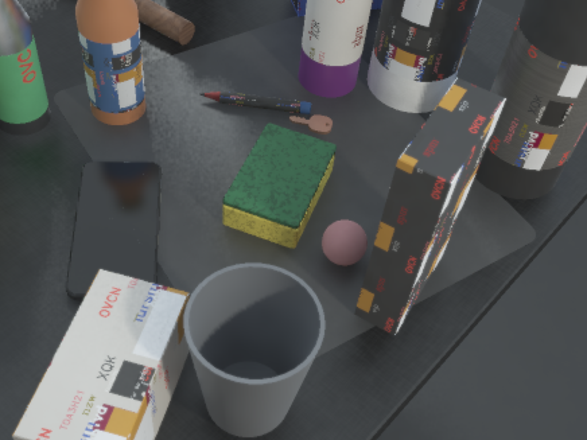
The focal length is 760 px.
Of the marker seen at <260, 101> and the bottle seen at <6, 51>, which one is farther from the camera? -> marker
What's farther from the viewpoint: the spot at <210, 159> or the box seen at <426, 202>? -> spot at <210, 159>
Which is closer to where the photo was taken from, the spot at <257, 78> or the spot at <82, 389>? -> spot at <82, 389>
